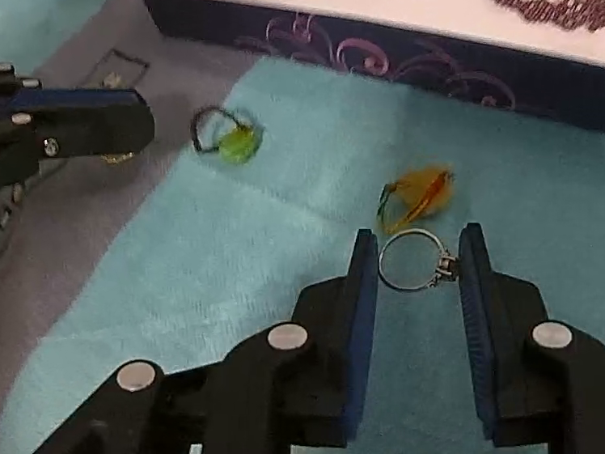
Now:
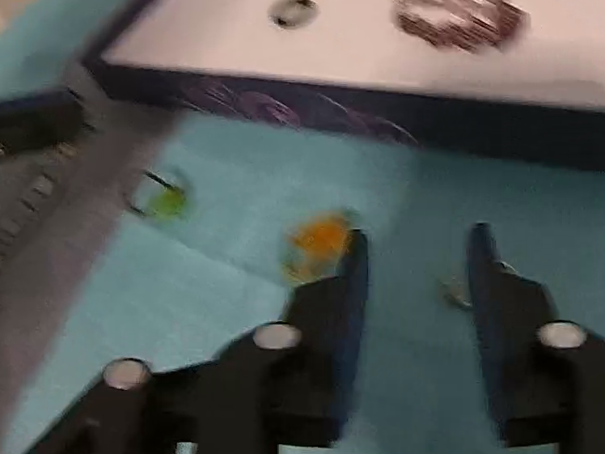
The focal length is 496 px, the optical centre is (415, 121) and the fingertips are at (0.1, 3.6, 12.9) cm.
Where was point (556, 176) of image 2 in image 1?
out of view
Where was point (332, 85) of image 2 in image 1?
[430, 33]
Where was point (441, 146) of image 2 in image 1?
[538, 111]
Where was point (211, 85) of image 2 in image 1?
[291, 25]
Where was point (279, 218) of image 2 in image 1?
[364, 167]
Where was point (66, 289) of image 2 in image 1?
[104, 226]
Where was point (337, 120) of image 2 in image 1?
[432, 73]
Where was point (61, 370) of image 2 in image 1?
[90, 316]
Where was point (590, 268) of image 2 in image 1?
out of view
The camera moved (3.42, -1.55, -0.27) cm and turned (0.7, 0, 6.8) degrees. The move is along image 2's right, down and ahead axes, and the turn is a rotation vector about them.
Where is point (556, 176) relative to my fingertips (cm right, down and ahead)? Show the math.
Match in image 1: out of view, so can't triangulate
Estimated depth ≈ 16.1 cm
Right of the camera = (x − centre x) × depth / focal length = (556 − 415) × 16.1 / 496 = 4.6 cm
Down from the camera = (y − centre y) × depth / focal length = (176 − 121) × 16.1 / 496 = 1.8 cm
From the fingertips = (right, down, depth) − fingertips = (4.6, 1.8, 16.1) − (0.1, 3.6, 12.9) = (4.5, -1.8, 3.2) cm
Would the fingertips close on that exact spot? no
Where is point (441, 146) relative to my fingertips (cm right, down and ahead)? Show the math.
Match in image 1: (538, 111)
Lens distortion: small
Corrected for the turn = (538, 111) rotated by (-0.7, 0, -6.8) degrees = (536, 103)
Parallax in x = 536 − 441 = 95 px
Pixels from centre = 536 − 415 = 121 px
Depth = (focal length × move right − pixels from centre × move ahead) / parallax = (496 × 3.42 − 121 × (-0.27)) / 95 = (1696.32 − (-32.67)) / 95 = 1728.99 / 95 = 18.2 cm
Right of the camera = (x − centre x) × depth / focal length = (441 − 415) × 18.2 / 496 = 1.0 cm
Down from the camera = (y − centre y) × depth / focal length = (146 − 121) × 18.2 / 496 = 0.9 cm
From the fingertips = (right, down, depth) − fingertips = (1.0, 0.9, 18.2) − (0.1, 3.6, 12.9) = (0.9, -2.7, 5.3) cm
Would the fingertips close on that exact spot? no
